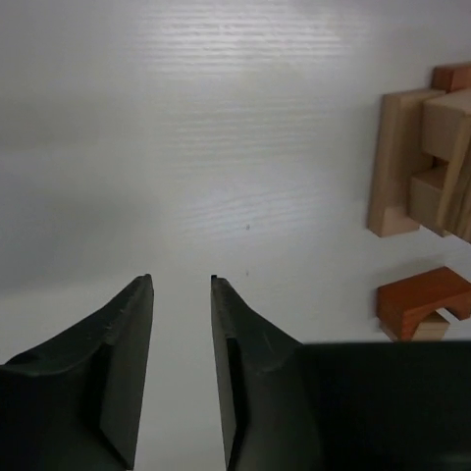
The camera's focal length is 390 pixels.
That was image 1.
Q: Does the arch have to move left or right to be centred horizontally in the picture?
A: Left.
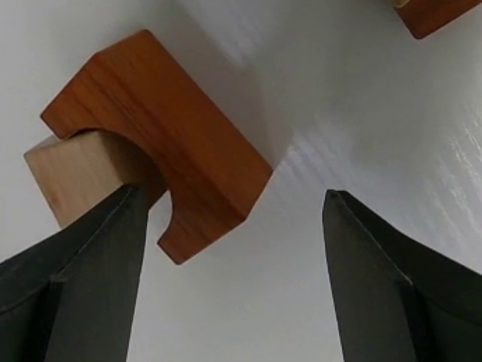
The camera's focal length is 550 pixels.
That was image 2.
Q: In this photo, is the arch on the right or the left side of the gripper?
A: Left.
